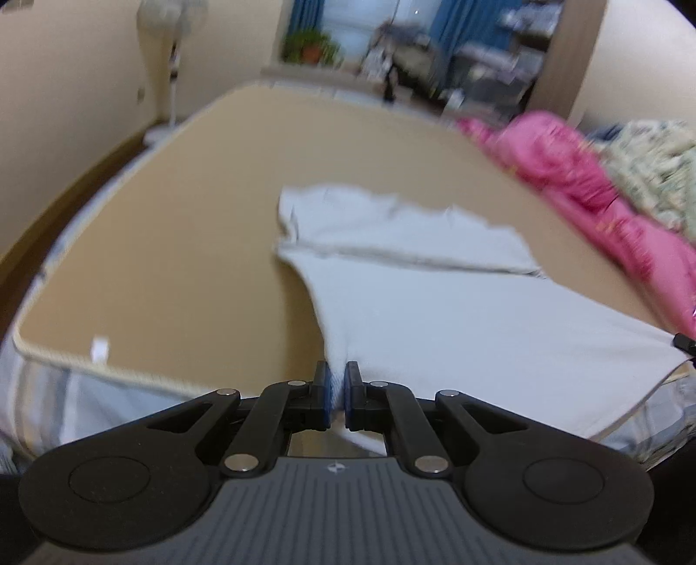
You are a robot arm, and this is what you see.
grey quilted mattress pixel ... no grey quilted mattress visible
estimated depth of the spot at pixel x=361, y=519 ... 46 mm
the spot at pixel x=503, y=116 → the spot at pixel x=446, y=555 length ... 2676 mm
